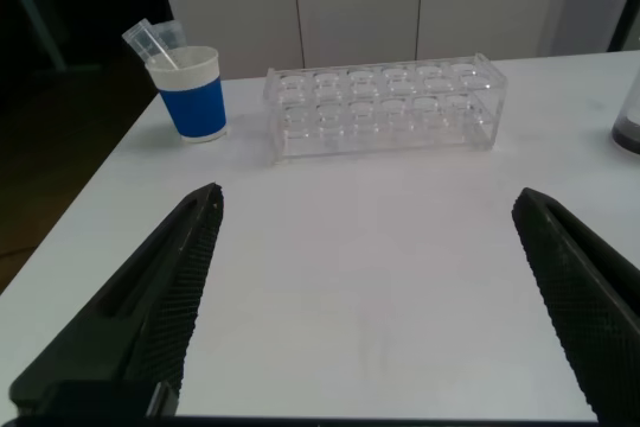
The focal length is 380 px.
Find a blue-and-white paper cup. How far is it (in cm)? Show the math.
Position in the image: (187, 84)
Edges: (180, 47), (192, 141)
Size in pixels = √((192 − 180)² + (141 − 47)²) = 95 px
Actual size ≈ 10.7 cm
Depth = focal length × actual size / size in pixels = 380 × 10.7 / 95 = 42.8 cm
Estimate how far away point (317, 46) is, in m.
1.34
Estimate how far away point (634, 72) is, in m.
0.52
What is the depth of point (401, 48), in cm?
133.7
